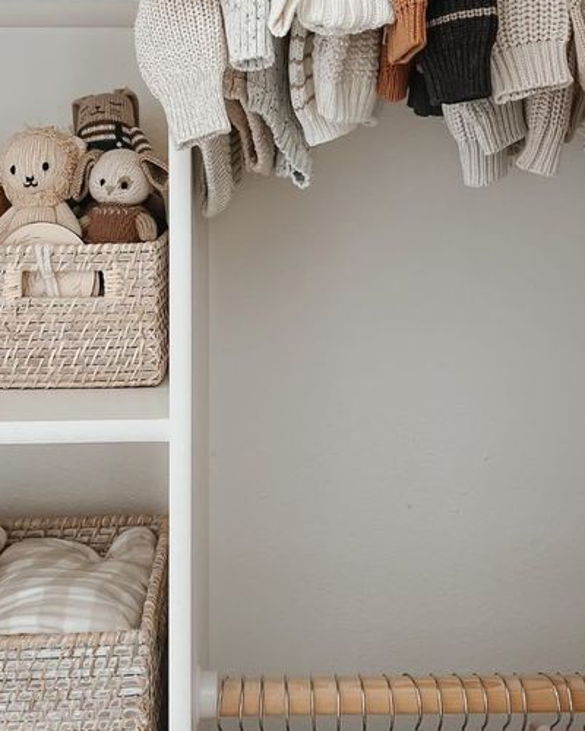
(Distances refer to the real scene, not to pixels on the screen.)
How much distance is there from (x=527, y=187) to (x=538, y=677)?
62 centimetres

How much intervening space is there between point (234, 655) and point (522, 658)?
1.28ft

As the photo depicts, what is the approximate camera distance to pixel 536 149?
126 cm

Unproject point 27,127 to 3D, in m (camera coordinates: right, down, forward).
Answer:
(-0.32, -0.28, 1.52)

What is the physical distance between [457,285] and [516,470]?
10.3 inches

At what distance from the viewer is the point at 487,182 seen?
1.31 m

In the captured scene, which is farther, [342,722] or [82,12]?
[342,722]

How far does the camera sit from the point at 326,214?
1683 millimetres

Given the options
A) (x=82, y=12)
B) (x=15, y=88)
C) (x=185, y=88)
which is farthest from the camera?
(x=15, y=88)

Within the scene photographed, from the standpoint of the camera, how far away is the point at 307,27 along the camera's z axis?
1096 mm

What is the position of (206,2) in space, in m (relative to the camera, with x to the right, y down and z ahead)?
(-0.08, -0.33, 1.14)

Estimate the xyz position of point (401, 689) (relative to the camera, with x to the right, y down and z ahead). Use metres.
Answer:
(0.12, 0.36, 1.45)

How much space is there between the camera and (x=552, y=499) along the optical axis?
1.73 meters

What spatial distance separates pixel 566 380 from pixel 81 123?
714 millimetres

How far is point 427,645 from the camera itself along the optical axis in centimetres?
176

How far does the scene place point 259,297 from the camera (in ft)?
5.55

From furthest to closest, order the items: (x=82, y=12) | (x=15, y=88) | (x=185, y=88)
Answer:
(x=15, y=88) > (x=82, y=12) > (x=185, y=88)

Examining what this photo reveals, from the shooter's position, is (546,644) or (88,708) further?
(546,644)

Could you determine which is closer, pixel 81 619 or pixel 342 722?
pixel 81 619

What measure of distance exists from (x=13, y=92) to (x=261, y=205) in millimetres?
352

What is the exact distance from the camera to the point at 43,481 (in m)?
1.72

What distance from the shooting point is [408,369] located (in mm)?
1710

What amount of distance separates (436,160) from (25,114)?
0.54m
